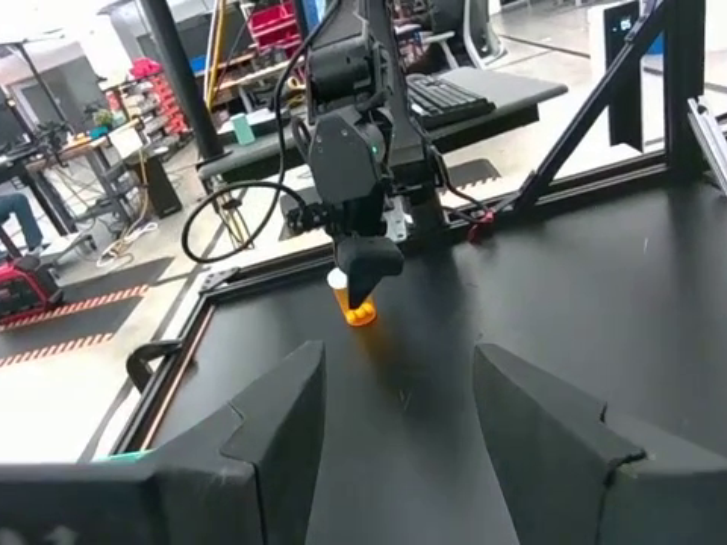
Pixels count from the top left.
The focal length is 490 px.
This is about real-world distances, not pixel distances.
Prompt: Based on this photo, what's the distance between point column 535, row 106 and point column 261, row 256?
Response: 0.65 m.

Prompt: How far away does point column 535, row 106 sit from the point where this was shot?
Response: 1.03 m.

Prompt: Is it more than 4.9 m from the camera to point column 24, row 418?
Response: No.

